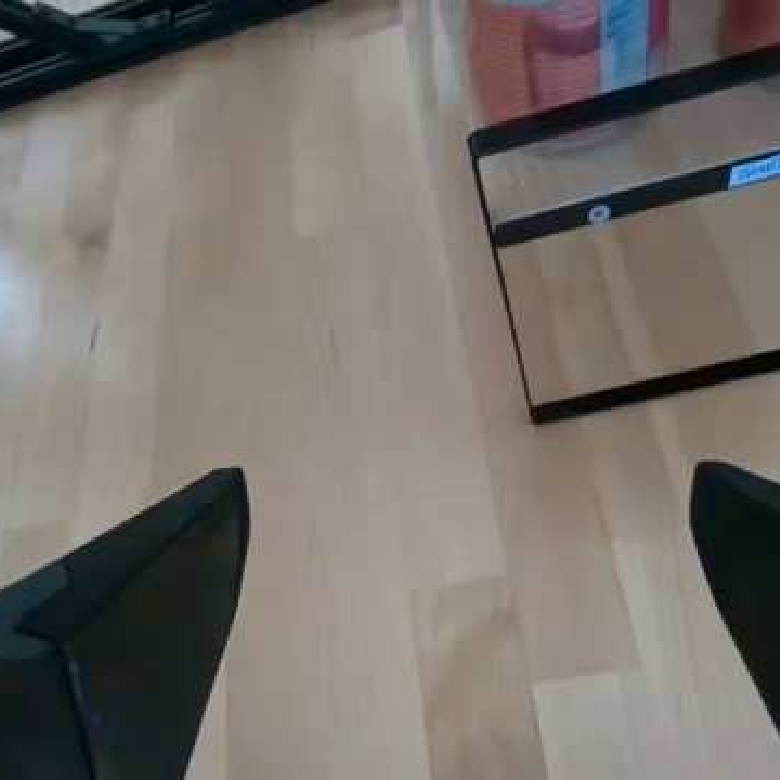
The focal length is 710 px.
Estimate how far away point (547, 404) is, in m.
0.35
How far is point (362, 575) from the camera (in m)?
0.34
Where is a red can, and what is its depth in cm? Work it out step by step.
Location: (560, 50)
Endpoints: (469, 61), (664, 61)
Span in pixels = 664 - 469 = 195 px
Physical span: about 6.0 cm
Distance from the camera = focal length * physical span / span in pixels = 710 * 6.0 / 195 = 21.8 cm
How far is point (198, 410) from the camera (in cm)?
41.0
